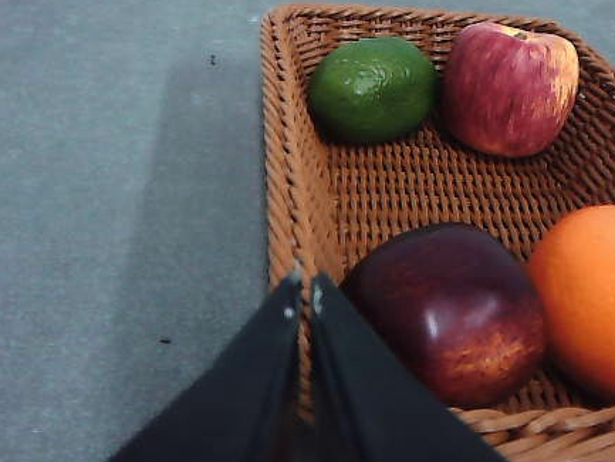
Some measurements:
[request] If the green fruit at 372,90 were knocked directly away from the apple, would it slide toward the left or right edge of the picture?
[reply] left
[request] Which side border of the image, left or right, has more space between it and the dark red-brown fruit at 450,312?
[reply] left
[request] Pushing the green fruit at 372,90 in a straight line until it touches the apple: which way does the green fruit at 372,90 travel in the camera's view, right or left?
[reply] right
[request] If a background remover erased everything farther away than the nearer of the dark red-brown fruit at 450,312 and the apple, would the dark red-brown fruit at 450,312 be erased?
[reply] no
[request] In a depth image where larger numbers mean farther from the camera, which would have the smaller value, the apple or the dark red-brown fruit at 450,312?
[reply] the dark red-brown fruit
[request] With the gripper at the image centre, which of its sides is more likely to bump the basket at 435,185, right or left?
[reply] right
